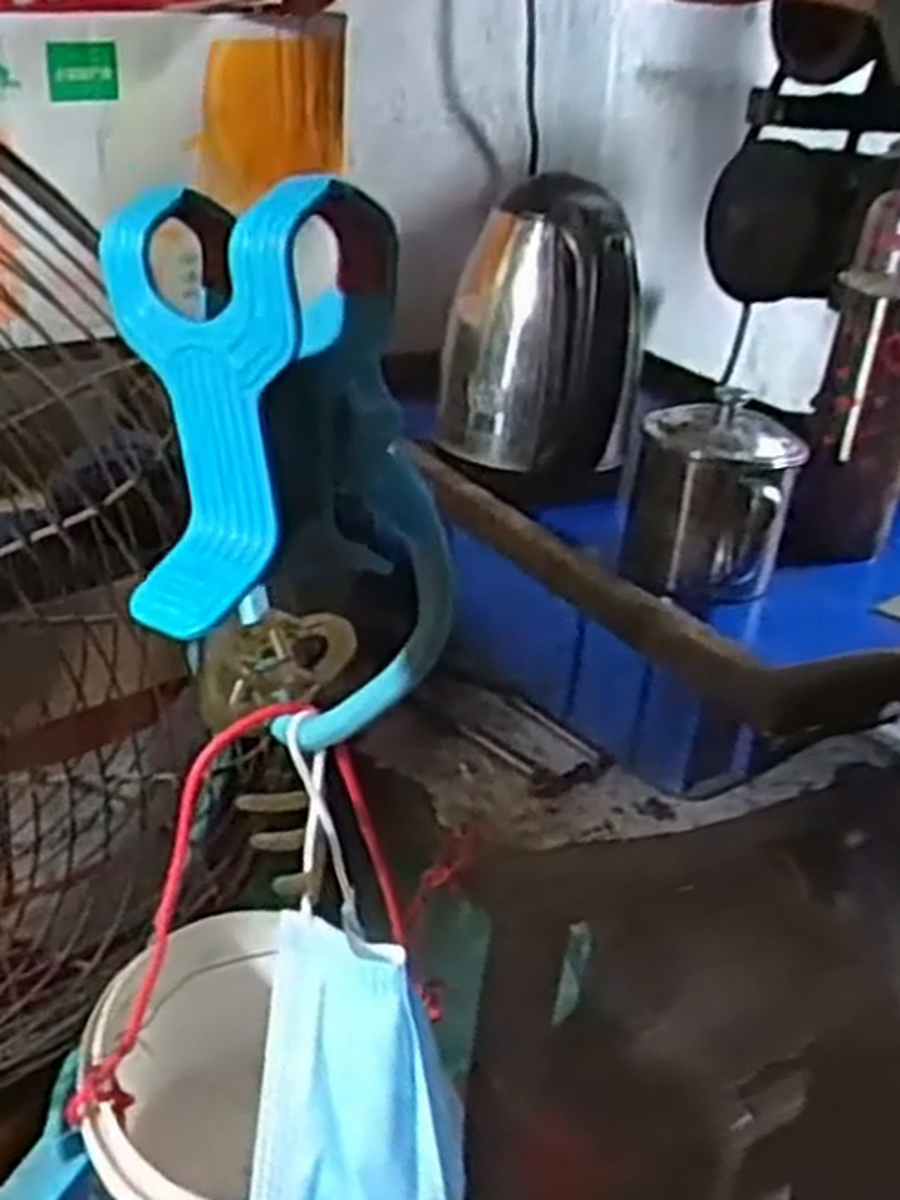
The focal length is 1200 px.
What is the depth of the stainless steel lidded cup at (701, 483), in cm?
76.7
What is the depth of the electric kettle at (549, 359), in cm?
86.3
